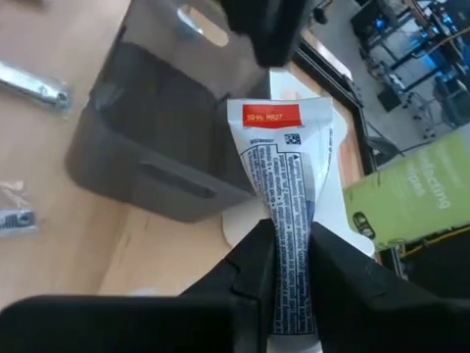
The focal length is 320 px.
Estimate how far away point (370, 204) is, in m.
0.41
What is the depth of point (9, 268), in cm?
17.9
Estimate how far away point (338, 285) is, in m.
0.07
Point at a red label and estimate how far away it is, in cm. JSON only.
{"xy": [263, 116], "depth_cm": 10.4}
